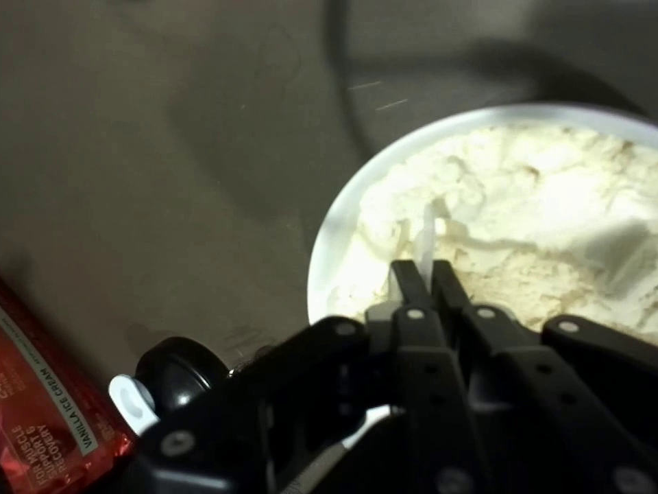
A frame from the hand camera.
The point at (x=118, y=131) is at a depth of 330 mm.
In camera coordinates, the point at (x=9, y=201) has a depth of 427 mm.
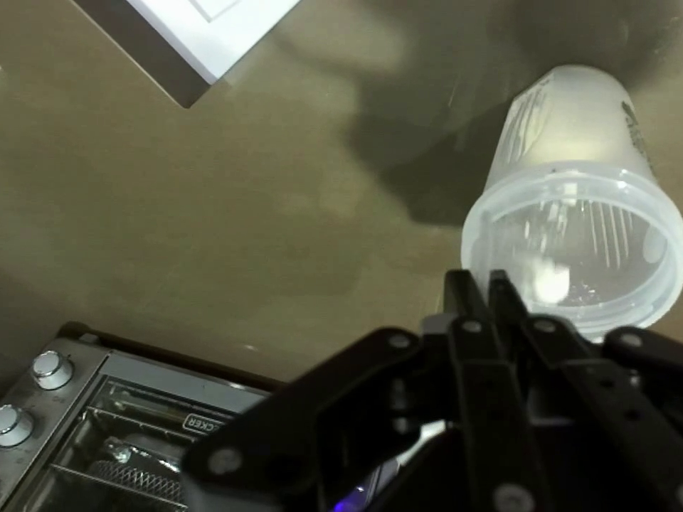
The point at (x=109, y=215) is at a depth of 510 mm.
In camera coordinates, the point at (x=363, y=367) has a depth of 111 mm.
